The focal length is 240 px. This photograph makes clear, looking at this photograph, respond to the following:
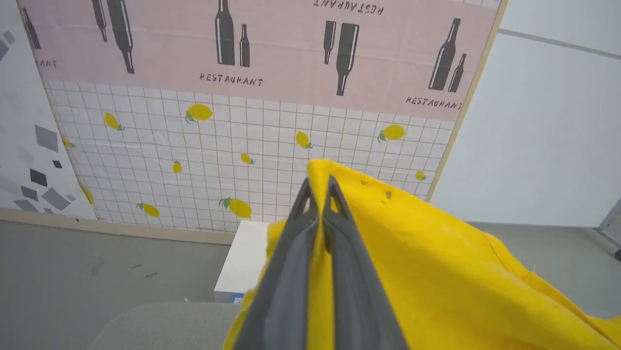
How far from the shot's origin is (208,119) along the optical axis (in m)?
0.713

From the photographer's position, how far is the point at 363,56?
636 millimetres

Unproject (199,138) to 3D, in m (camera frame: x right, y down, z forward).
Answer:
(-0.348, -0.087, 0.741)

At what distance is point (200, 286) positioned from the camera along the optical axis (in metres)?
0.820

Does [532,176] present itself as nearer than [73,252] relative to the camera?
No

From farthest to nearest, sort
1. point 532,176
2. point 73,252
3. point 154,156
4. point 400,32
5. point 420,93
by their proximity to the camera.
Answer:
point 532,176 → point 73,252 → point 154,156 → point 420,93 → point 400,32

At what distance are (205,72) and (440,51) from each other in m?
0.642

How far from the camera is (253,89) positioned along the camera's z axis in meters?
0.672

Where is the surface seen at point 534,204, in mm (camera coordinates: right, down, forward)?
(1111, 194, 1125)

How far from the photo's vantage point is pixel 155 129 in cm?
72.4

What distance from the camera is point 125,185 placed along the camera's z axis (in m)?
0.828

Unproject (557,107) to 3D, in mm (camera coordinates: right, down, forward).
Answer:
(979, -232, 890)

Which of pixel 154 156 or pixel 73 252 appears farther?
pixel 73 252

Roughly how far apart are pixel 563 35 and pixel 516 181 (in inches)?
23.69

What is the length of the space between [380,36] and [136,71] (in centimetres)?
66.9

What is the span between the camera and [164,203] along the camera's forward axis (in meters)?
0.870

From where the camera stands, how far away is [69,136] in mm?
735

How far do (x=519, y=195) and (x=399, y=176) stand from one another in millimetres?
755

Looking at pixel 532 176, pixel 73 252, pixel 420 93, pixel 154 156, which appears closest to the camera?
pixel 420 93

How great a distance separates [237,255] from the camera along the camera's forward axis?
77.9 cm

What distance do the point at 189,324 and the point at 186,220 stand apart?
0.594 m

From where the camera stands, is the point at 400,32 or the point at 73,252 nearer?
the point at 400,32

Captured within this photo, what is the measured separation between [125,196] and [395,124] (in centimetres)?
98.4
